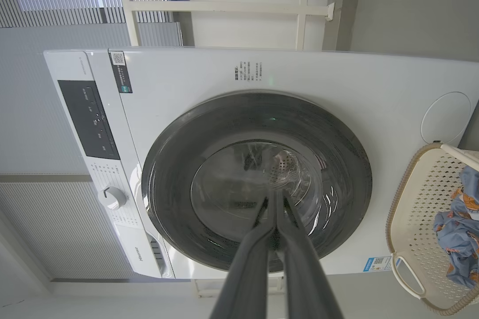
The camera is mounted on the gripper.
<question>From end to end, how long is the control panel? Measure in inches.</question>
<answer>I'd say 5.7 inches.</answer>
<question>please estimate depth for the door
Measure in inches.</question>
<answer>Approximately 17.0 inches.</answer>
